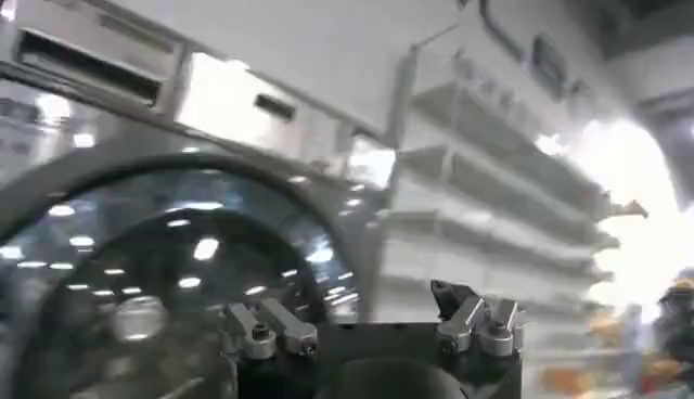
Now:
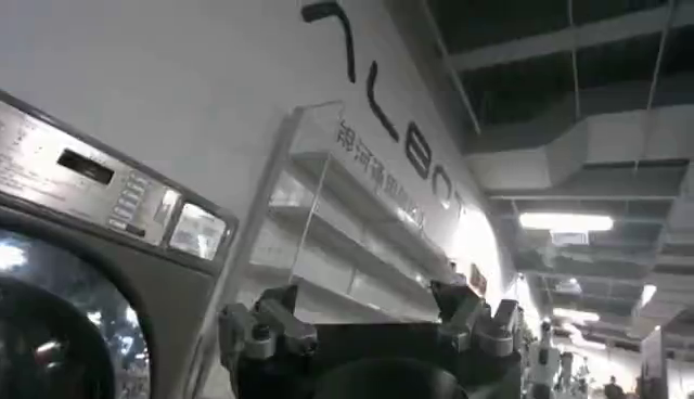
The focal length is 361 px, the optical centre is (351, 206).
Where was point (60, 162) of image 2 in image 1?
[255, 104]
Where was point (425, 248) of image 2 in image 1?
[571, 178]
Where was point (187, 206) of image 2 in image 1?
[359, 137]
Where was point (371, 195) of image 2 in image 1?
[505, 127]
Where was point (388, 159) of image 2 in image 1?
[516, 84]
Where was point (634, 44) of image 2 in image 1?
out of view
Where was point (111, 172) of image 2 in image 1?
[294, 110]
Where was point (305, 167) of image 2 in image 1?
[432, 109]
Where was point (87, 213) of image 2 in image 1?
[282, 150]
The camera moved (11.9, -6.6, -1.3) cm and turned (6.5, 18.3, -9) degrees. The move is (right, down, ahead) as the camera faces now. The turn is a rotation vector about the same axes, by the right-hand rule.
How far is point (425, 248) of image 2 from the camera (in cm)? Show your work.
In image 1: (571, 178)
Lens distortion: small
Corrected for the turn = (571, 178) rotated by (-6.5, -18.3, 9) degrees = (434, 242)
Disparity in x = 434 - 425 = 9 px, too small to triangulate
Depth ≈ 354.2 cm
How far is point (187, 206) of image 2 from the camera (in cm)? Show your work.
In image 1: (359, 137)
Lens distortion: small
Corrected for the turn = (359, 137) rotated by (-6.5, -18.3, 9) degrees = (250, 170)
Disparity in x = 250 - 187 = 63 px
Pixels from centre = 250 - 351 = -101 px
Depth = (focal length * move right - pixels from centre * move ahead) / disparity = (361 * 11.9 - (-101) * (-1.3)) / 63 = (4295.9 - 131.3) / 63 = 4164.6 / 63 = 66.1 cm
